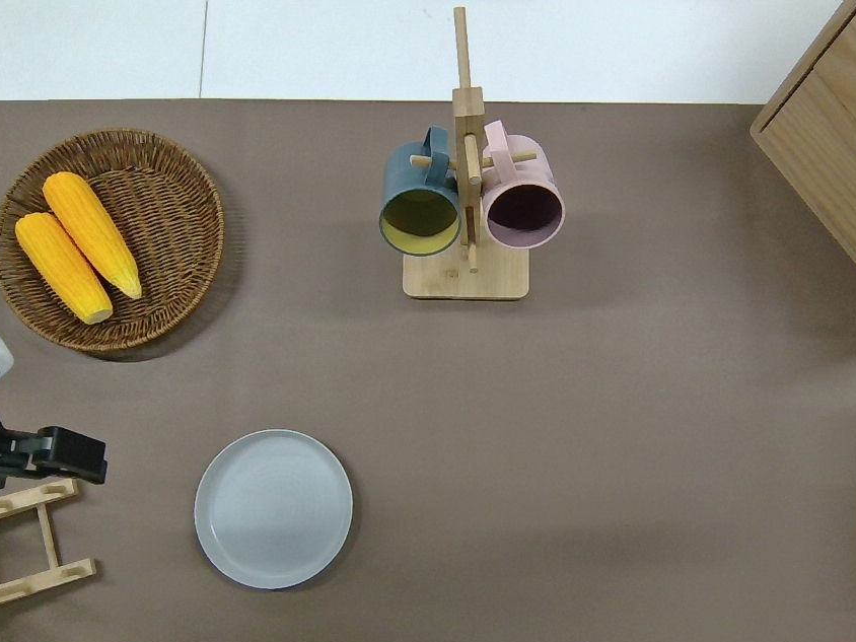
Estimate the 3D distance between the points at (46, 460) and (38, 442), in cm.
1.6
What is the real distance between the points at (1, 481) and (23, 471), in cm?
10.4
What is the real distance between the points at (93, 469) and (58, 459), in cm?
4.0
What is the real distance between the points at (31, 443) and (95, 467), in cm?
5.3
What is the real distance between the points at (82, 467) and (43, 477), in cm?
3.4
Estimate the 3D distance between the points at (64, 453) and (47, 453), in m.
0.014
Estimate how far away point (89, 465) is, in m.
0.563
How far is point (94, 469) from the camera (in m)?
0.568
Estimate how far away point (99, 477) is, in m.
0.611
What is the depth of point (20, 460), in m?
0.533
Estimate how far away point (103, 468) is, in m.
0.614
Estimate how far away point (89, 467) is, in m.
0.563
